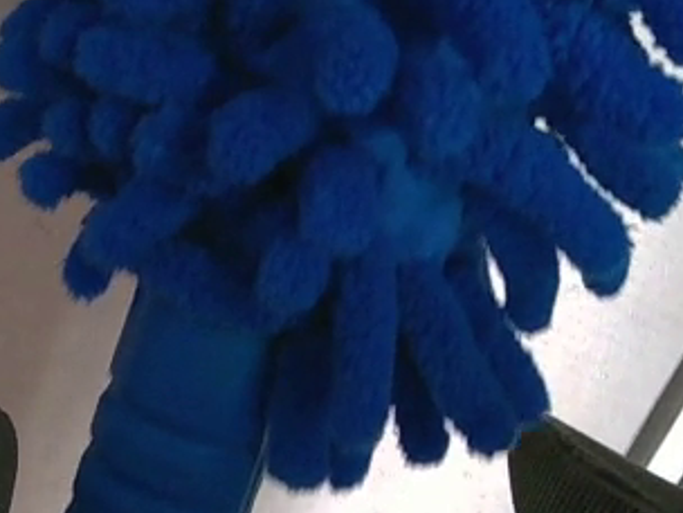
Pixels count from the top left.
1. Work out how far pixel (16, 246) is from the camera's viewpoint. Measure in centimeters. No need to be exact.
About 21 cm from the camera.
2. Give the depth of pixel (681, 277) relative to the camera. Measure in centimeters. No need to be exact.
Estimated at 22 cm.
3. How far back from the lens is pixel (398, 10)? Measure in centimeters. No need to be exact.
Roughly 9 cm.
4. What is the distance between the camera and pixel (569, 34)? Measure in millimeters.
That's 92 mm.
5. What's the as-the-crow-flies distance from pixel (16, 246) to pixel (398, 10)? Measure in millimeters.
~144 mm
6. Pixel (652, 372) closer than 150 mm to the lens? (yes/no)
no
